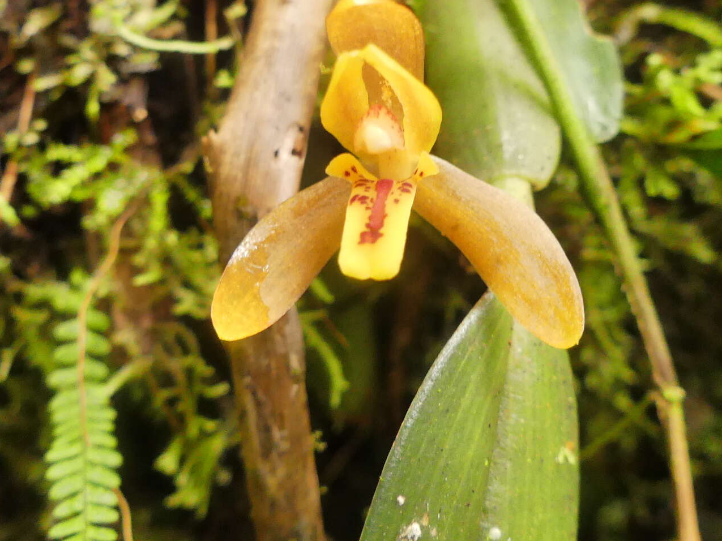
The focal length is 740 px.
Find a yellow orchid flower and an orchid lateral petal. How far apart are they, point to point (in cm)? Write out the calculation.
Yellow orchid flower: at (392, 192), depth ≈ 6.9 cm
Orchid lateral petal: at (506, 251), depth ≈ 6.9 cm
Offset in the image plane ≈ 1.2 cm
Depth offset = 6.9 − 6.9 = 0.0 cm
Straight-line distance = √(offset in the image plane² + depth offset²) = √(1.2² + 0.0²) = 1.2 cm
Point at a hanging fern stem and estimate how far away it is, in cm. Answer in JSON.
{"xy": [88, 459], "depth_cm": 8.6}
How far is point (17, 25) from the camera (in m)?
0.102
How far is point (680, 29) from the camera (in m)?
0.116
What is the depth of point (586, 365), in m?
0.117
